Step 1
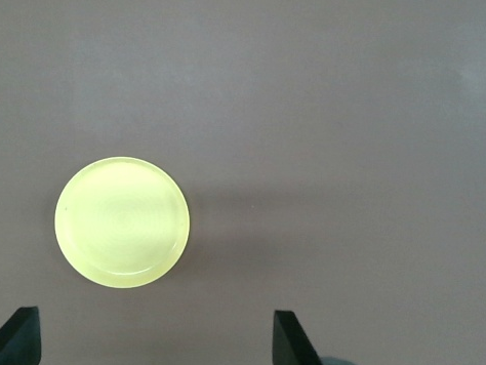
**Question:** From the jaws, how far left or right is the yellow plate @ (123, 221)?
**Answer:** Something like 7 cm to the left.

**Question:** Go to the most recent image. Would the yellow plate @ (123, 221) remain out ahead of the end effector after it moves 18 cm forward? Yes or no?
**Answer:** yes

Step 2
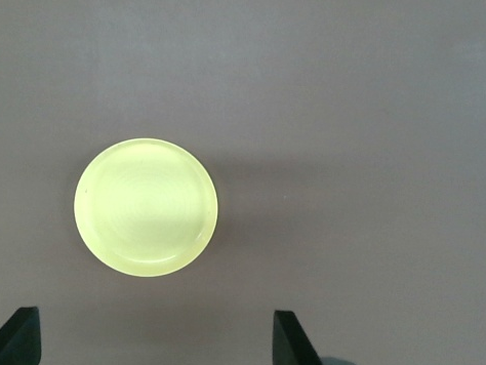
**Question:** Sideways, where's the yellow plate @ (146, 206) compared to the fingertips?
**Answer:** About 4 cm to the left.

